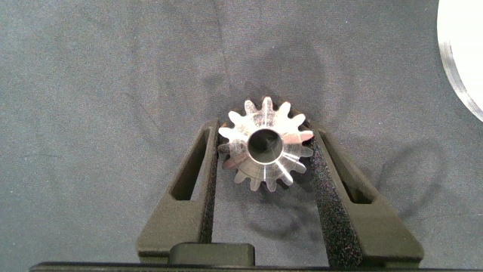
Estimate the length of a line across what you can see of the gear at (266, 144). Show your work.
Real size ~ 4.0 cm
Edges: (266, 97), (266, 183)
Size in pixels = 183 - 97 = 86 px
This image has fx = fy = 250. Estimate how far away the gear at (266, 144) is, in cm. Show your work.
Distance = focal length * real size / size in pixels = 250 * 4.0 / 86 = 11.6 cm
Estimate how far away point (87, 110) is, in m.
0.130
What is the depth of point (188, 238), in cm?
6.4
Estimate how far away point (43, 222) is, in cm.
14.4
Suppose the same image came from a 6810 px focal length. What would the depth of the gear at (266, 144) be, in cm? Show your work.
Distance = focal length * real size / size in pixels = 6810 * 4.0 / 86 = 316.7 cm
